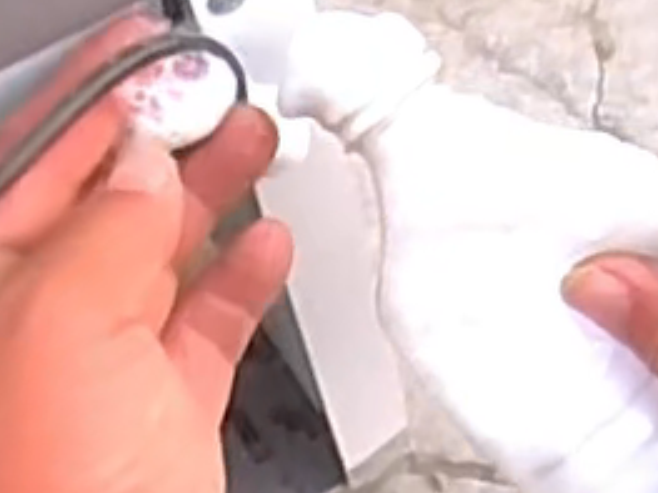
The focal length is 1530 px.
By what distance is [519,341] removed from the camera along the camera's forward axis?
38.9cm

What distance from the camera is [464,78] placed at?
779 millimetres

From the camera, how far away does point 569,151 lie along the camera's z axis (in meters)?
0.373

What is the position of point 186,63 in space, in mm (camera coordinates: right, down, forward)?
(-33, -43, 371)

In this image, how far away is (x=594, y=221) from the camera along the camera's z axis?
0.377 m

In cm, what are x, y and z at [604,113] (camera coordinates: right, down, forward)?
(13.7, -6.6, 75.4)

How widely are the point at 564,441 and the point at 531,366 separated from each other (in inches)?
0.82

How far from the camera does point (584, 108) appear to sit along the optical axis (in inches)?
29.83

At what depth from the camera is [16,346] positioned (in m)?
0.301

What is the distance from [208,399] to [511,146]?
0.322ft

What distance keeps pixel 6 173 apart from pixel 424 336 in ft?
0.365

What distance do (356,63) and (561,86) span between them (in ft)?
1.348

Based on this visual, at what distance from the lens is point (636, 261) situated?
0.370 m

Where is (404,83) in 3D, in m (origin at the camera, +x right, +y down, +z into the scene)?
(0.018, -0.039, 0.369)

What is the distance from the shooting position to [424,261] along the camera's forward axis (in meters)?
0.383

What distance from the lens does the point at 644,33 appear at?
78.1 centimetres

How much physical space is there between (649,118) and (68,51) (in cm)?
44.9
